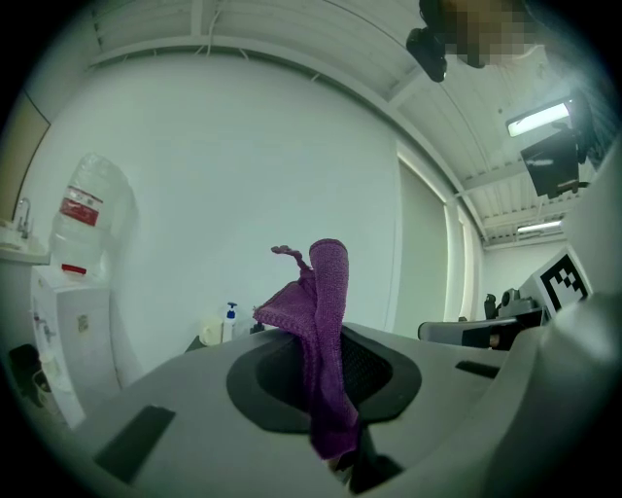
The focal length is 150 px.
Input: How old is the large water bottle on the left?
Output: Can't tell from the photo.
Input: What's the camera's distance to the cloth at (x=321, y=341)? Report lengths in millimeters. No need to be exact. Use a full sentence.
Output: In this image, the depth of the cloth at (x=321, y=341) is roughly 81 millimeters.
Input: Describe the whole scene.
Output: A fisheye view shows a piece of purple fabric standing upright in front of a dark, rounded part on a grey surface. Behind it is a plain pale wall, with a large clear water bottle on a white dispenser to the left and a pump bottle near the wall. On the right are ceiling lights, a black-and-white square marker and some dark equipment.
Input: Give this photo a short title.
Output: Purple Fabric in a White Room
